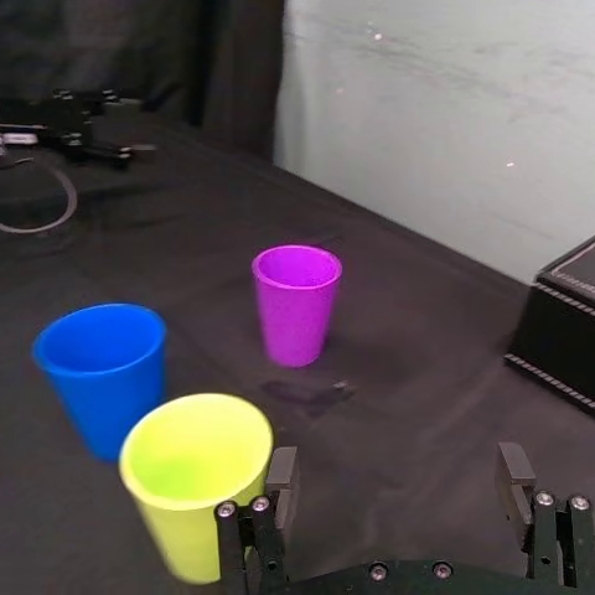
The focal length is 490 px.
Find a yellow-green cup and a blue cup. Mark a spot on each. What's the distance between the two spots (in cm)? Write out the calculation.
Yellow-green cup: pixel (200, 480), depth ≈ 25.9 cm
Blue cup: pixel (102, 376), depth ≈ 24.9 cm
Difference in the image plane ≈ 7.4 cm
Depth difference = 25.9 − 24.9 = 1.0 cm
Distance = √(difference in the image plane² + depth difference²) = √(7.4² + 1.0²) = 7.5 cm
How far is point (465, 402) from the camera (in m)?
0.381
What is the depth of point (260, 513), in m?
0.148
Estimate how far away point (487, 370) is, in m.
0.418
